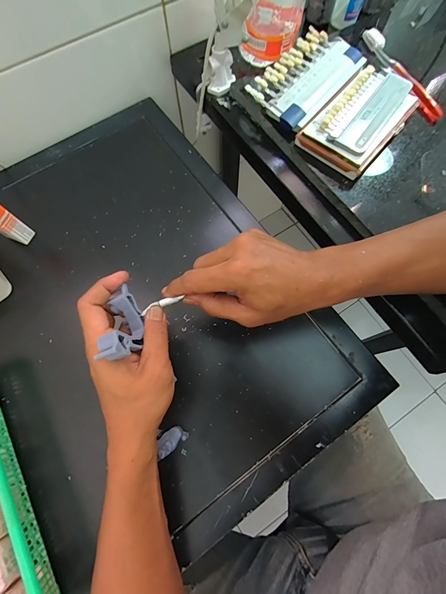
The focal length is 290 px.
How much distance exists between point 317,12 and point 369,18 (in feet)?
0.395

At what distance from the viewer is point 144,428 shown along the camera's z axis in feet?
0.826

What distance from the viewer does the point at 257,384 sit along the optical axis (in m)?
0.360

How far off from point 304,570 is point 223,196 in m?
0.547

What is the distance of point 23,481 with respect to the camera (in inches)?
12.65

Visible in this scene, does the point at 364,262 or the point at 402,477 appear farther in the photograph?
the point at 402,477

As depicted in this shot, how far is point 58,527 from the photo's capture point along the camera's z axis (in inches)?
12.76

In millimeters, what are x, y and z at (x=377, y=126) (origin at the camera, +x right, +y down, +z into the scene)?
(206, -228, 382)

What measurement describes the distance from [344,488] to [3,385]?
1.641ft

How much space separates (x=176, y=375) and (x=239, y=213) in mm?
249

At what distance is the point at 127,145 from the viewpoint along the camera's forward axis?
0.472 meters

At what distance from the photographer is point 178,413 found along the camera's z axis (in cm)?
34.7

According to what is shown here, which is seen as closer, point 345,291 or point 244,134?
point 345,291

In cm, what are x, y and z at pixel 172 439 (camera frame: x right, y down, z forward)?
(-5.6, 15.9, 32.1)

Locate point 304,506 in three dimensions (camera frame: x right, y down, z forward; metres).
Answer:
(0.131, 0.337, 0.460)

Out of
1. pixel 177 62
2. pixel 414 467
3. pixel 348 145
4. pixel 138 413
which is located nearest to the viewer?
pixel 138 413

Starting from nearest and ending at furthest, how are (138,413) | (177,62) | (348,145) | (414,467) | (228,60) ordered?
(138,413), (348,145), (228,60), (177,62), (414,467)

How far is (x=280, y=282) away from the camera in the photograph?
0.251 meters

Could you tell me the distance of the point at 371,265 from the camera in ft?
0.864

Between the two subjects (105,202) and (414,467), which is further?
(414,467)

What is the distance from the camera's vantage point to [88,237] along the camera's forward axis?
1.384 feet

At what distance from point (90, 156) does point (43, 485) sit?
1.530 feet

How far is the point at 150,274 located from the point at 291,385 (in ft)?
0.785
